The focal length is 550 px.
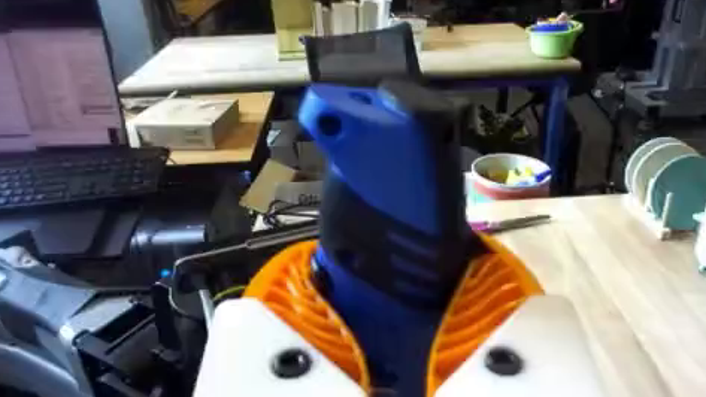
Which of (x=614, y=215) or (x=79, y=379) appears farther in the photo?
(x=614, y=215)

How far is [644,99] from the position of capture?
2969 mm

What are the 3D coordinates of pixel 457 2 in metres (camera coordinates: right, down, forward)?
(0.763, -1.432, 3.954)

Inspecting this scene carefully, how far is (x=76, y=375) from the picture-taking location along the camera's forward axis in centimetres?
40.2

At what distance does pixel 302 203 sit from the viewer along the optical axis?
2.841 feet

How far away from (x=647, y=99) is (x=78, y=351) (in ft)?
10.642

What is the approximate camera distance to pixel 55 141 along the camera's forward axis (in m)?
1.087

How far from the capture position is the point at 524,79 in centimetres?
170.0

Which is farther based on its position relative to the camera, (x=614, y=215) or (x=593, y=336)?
(x=614, y=215)

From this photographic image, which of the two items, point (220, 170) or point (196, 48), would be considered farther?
point (196, 48)

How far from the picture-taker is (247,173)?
1.065m

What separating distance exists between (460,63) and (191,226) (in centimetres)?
111.4

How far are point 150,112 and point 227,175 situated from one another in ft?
0.953

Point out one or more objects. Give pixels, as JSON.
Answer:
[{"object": "handle", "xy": [390, 242]}]

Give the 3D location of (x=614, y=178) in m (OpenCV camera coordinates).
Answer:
(1.212, -0.094, 2.463)

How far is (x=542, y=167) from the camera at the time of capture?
0.913 metres

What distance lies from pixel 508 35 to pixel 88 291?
1922 mm

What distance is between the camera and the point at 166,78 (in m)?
1.528
